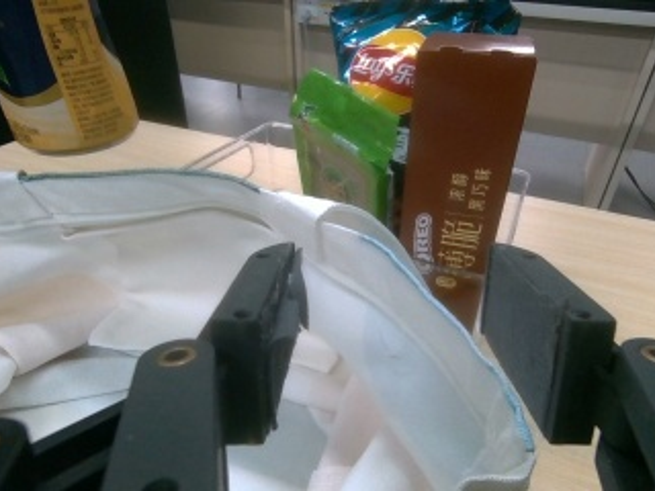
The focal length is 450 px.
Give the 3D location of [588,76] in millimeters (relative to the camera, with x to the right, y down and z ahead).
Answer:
(793, -514, 1309)

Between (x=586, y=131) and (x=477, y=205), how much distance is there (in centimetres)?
143.6

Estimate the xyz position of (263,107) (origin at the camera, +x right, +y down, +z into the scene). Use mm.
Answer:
(-366, -791, 2572)

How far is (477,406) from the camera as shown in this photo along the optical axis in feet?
0.394

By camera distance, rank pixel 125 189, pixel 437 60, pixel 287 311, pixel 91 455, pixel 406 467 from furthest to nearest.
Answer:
pixel 125 189 → pixel 437 60 → pixel 406 467 → pixel 287 311 → pixel 91 455

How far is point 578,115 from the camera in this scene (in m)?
1.381

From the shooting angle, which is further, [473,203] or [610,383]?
[473,203]

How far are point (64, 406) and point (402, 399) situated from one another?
8.50 inches

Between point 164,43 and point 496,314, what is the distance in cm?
152.5

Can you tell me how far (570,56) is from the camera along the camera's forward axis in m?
1.302

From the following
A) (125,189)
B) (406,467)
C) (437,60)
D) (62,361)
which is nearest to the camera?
(406,467)

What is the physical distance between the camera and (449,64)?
0.198 meters

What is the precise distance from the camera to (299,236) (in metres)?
0.182

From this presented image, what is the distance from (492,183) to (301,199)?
0.106 metres

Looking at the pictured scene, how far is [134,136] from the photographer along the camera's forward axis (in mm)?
632

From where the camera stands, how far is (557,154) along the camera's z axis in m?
2.099

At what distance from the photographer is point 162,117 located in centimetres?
153.3

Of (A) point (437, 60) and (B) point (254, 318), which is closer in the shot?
(B) point (254, 318)

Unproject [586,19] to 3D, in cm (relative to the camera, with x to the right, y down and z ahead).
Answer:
(74.2, -64.9, 123.3)

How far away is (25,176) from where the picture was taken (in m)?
0.232

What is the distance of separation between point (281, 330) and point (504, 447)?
6.1 centimetres

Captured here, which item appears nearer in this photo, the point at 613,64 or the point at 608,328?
the point at 608,328

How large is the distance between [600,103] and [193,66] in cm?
154.5
